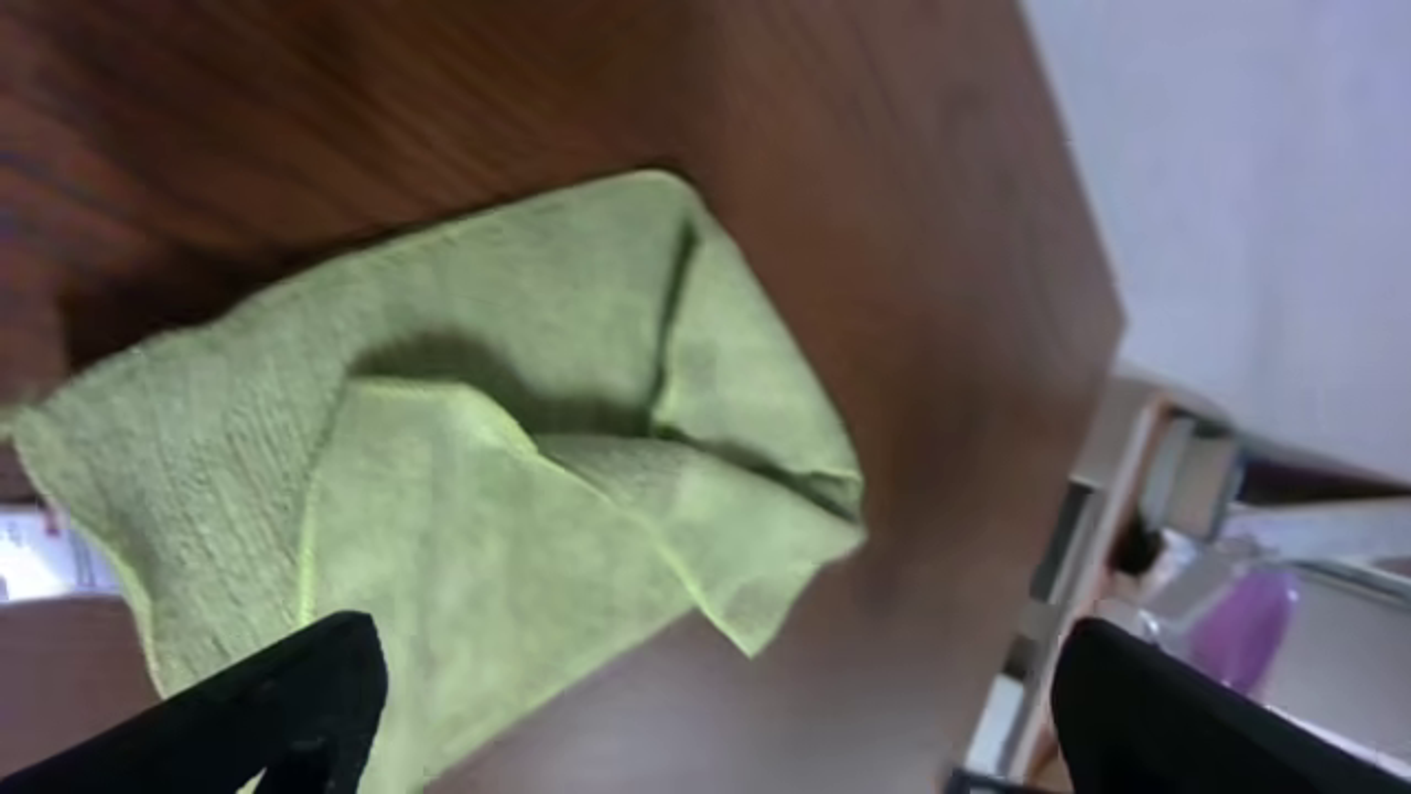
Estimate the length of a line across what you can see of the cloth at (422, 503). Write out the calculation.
Physical size ~ 23.8 cm
Edge pixels: (137, 617), (799, 354)
Size in pixels = sqrt((799 - 137)**2 + (617 - 354)**2) = 712 px
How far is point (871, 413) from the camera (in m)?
0.416
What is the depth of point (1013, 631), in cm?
82.5
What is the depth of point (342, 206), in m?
0.178
